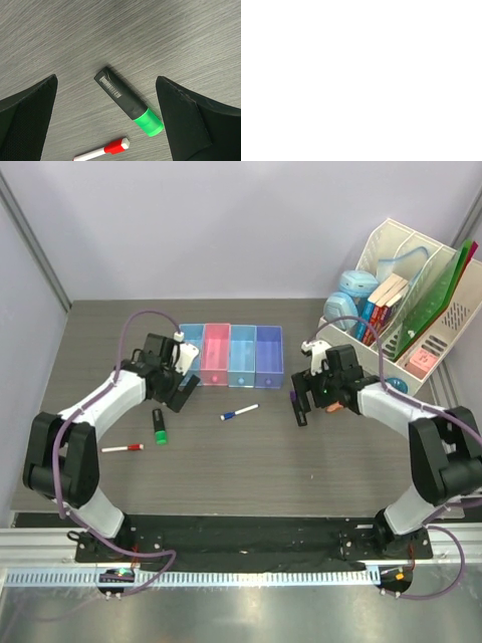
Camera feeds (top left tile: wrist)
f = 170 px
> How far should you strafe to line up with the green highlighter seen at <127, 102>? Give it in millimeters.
22 to the right
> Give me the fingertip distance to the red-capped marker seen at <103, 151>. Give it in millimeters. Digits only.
164
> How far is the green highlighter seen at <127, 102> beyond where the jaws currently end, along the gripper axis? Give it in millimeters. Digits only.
10
